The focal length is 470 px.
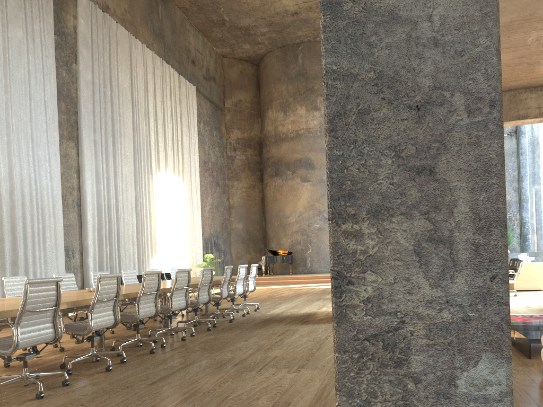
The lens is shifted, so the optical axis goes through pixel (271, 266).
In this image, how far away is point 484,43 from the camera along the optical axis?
3.81ft

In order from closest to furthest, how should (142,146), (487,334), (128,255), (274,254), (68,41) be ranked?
(487,334) < (68,41) < (128,255) < (142,146) < (274,254)

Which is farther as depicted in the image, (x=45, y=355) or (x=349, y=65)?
(x=45, y=355)

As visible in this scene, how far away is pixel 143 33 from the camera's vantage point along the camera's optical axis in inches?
642

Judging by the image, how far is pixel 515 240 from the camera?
13311 mm

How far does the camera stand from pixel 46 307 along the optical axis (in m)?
4.20

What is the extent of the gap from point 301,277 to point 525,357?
15950 millimetres

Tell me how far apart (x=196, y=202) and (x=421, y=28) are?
19007 mm

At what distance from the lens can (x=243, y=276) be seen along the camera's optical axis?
30.9 feet

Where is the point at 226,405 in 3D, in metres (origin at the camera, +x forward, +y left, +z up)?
(3.56, 0.35, -1.06)

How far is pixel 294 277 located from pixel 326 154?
19463 millimetres

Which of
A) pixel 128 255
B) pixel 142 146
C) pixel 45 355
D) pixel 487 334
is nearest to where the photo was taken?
pixel 487 334

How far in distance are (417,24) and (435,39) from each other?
0.06 metres

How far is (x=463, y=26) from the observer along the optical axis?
1172mm

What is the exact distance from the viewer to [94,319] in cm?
491

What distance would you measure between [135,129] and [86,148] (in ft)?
9.05

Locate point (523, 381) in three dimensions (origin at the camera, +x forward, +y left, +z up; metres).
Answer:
(3.84, -2.08, -0.95)

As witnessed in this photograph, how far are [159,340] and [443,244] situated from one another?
19.8 ft

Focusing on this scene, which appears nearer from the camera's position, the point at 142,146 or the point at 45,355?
the point at 45,355

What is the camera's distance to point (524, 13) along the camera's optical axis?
5.45 metres

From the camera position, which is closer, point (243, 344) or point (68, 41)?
point (243, 344)

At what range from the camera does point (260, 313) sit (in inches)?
380

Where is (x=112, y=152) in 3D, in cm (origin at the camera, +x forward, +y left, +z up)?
(1403, 478, 344)
